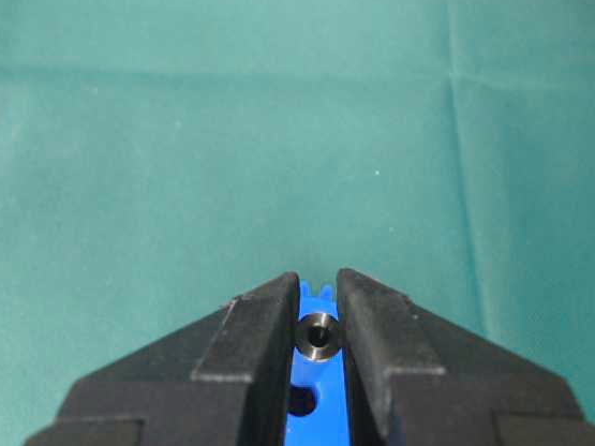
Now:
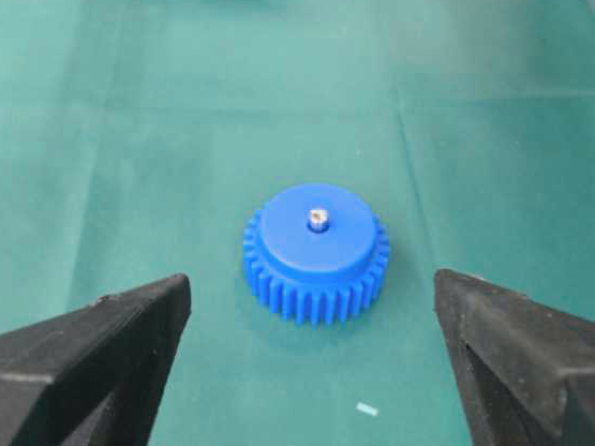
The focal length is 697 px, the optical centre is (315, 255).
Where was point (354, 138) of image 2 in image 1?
[366, 108]
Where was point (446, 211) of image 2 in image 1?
[514, 273]
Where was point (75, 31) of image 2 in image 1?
out of view
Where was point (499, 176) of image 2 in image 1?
out of view
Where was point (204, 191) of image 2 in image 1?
[103, 231]
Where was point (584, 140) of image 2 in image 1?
out of view
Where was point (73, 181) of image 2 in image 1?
out of view
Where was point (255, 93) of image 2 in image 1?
[198, 4]
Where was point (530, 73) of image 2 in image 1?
out of view
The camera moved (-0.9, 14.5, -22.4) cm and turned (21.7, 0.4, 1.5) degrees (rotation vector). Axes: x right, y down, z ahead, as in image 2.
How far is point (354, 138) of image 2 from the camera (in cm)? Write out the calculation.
Same point in image 1: (366, 108)
Lens distortion: small
Corrected for the turn = (366, 108) rotated by (-21.7, -0.4, -1.5) degrees = (360, 374)
Shift in y = 374 - 138 = 236 px
Pixels from centre = 374 - 255 = 119 px
Depth = (focal length * move down - pixels from centre * move ahead) / shift = (697 * 14.5 - 119 * (-22.4)) / 236 = (10106.5 - (-2665.6)) / 236 = 12772.1 / 236 = 54.1 cm
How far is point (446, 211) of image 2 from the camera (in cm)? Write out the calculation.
Same point in image 1: (514, 273)
Lens distortion: small
Corrected for the turn = (514, 273) rotated by (-21.7, -0.4, -1.5) degrees = (530, 547)
Shift in y = 547 - 211 = 336 px
Pixels from centre = 547 - 255 = 292 px
Depth = (focal length * move down - pixels from centre * move ahead) / shift = (697 * 14.5 - 292 * (-22.4)) / 336 = (10106.5 - (-6540.8)) / 336 = 16647.3 / 336 = 49.5 cm
